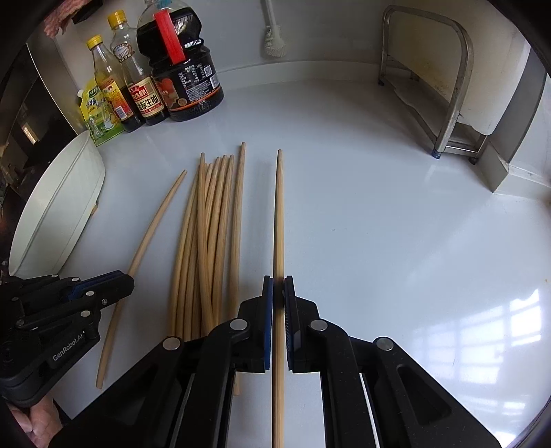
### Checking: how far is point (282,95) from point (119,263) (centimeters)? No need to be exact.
Straight line: 32 cm.

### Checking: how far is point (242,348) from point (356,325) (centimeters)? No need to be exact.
Straight line: 9 cm.

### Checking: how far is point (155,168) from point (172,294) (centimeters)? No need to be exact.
Straight line: 18 cm.

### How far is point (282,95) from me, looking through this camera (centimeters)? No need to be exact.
About 28 cm from the camera.

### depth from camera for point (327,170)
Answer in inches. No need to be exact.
Close to 7 in.

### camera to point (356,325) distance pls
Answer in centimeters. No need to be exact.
It's roughly 12 cm from the lens.

